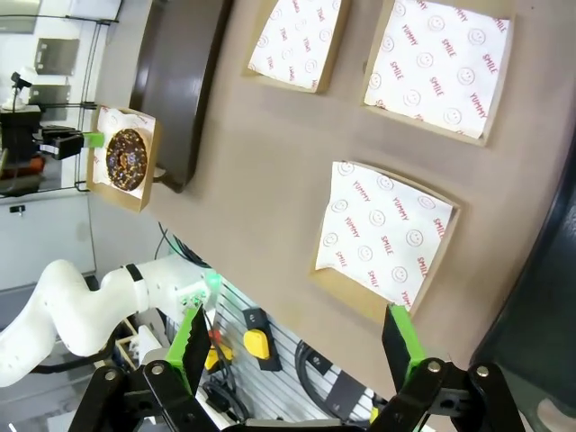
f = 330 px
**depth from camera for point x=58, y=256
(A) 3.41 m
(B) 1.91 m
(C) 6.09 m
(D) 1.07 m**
(A) 3.41 m

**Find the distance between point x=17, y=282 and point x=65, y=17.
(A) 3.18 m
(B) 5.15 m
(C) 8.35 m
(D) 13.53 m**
(A) 3.18 m

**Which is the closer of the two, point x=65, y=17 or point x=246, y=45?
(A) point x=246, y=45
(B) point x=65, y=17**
(A) point x=246, y=45

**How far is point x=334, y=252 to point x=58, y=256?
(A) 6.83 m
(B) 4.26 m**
(B) 4.26 m

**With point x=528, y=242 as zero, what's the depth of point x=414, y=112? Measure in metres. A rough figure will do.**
0.05 m

